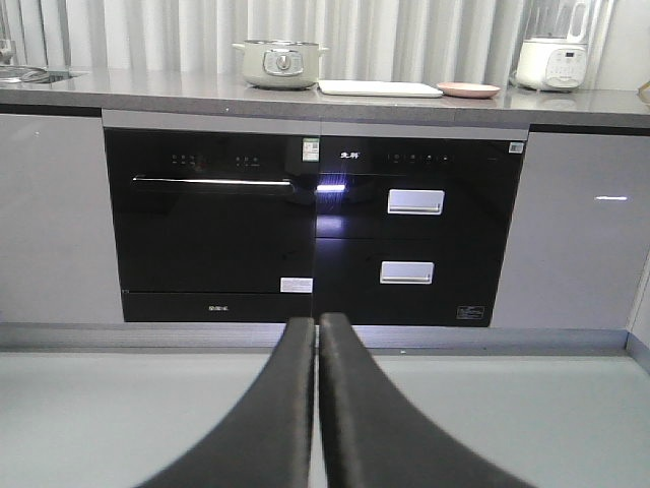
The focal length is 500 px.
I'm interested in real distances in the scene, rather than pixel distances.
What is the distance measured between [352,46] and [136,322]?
4.244 ft

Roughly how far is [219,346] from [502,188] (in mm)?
1012

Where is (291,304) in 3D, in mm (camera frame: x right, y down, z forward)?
(-67, 258, 1600)

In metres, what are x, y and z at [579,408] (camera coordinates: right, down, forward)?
(0.771, 0.536, 1.477)

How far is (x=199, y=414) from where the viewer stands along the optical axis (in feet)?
4.54

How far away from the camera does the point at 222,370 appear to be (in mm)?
1565

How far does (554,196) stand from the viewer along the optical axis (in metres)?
1.53

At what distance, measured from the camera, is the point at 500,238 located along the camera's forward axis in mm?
1574

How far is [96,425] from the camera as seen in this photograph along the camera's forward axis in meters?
1.33

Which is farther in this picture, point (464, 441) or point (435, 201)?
point (435, 201)

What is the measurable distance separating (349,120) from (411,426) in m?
1.38

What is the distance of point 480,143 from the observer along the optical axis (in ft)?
4.79

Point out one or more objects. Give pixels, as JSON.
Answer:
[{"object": "matt grey tabletop", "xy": [153, 93]}, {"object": "smooth cream tray", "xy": [378, 88]}]

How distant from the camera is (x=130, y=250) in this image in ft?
4.87

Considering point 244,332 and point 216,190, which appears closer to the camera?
point 216,190

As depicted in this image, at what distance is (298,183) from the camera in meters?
1.44

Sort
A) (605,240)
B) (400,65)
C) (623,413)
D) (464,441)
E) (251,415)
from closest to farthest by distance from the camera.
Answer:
(251,415)
(464,441)
(623,413)
(605,240)
(400,65)

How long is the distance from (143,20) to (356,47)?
0.82 metres
